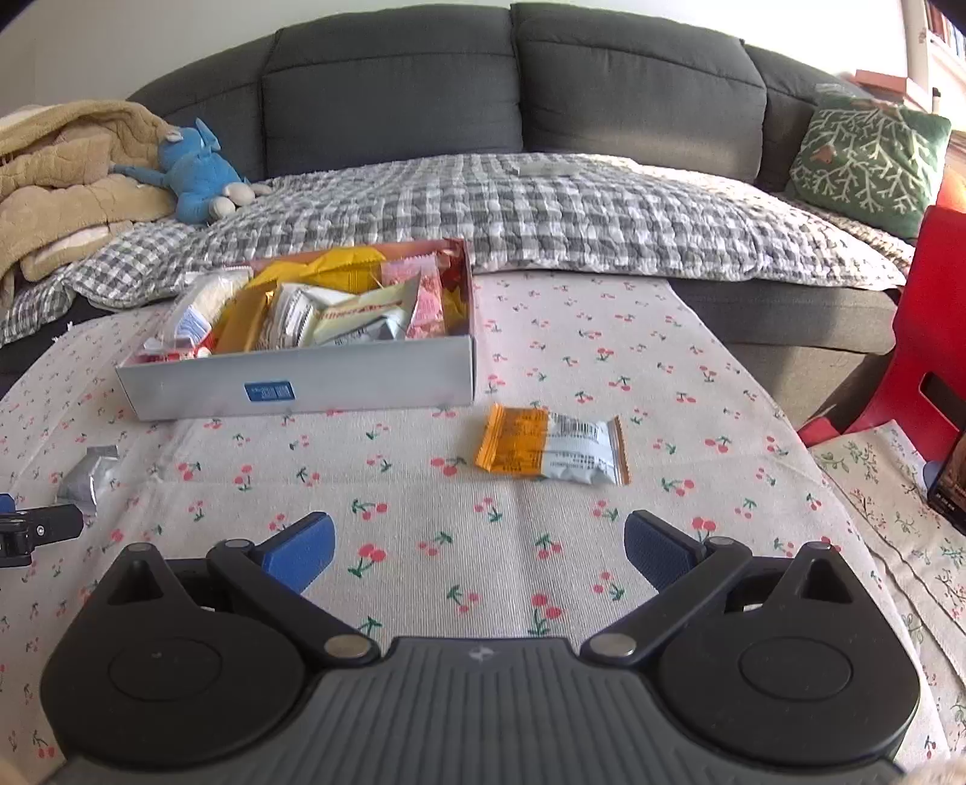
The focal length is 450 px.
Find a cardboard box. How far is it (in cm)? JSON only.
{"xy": [430, 372], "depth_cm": 25.0}
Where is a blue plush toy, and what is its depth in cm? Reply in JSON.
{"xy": [206, 183], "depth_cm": 63.6}
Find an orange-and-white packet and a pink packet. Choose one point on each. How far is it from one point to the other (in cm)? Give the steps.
Orange-and-white packet: at (528, 442), depth: about 22.0 cm
Pink packet: at (427, 322), depth: about 27.5 cm
Difference in the image plane: about 9.0 cm
Depth difference = 27.5 - 22.0 = 5.5 cm
Straight-line distance = sqrt(difference in the image plane^2 + depth difference^2) = sqrt(9.0^2 + 5.5^2) = 10.5 cm
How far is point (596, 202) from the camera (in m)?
0.433
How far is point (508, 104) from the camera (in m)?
0.787
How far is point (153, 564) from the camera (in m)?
0.068
